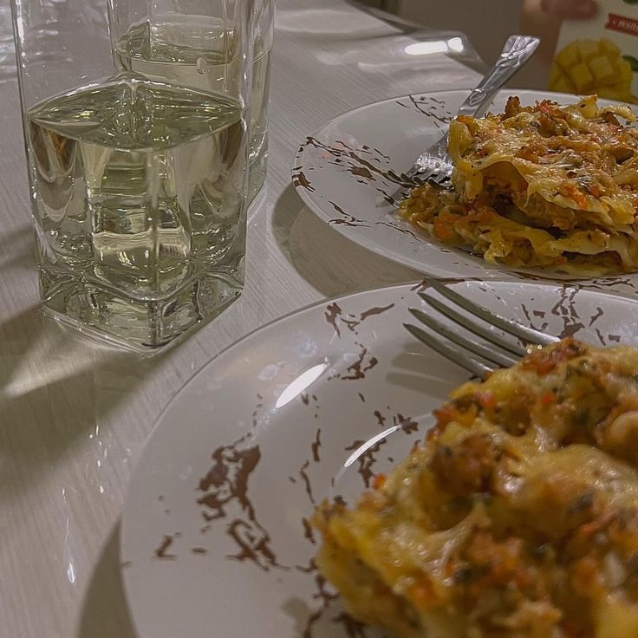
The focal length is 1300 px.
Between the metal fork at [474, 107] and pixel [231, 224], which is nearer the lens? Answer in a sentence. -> Of the two, pixel [231, 224] and the metal fork at [474, 107], the one nearest the camera is pixel [231, 224].
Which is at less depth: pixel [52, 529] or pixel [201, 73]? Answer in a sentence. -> Of pixel [52, 529] and pixel [201, 73], the camera is closer to pixel [52, 529].
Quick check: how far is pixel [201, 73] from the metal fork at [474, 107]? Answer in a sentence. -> Measured point to point, pixel [201, 73] and the metal fork at [474, 107] are 307 millimeters apart.
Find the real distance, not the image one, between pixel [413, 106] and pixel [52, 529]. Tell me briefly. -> As the crow flies, pixel [413, 106] to pixel [52, 529] is 498 millimeters.
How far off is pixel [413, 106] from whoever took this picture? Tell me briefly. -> Along the camera's viewing axis, pixel [413, 106] is 991 millimeters out.
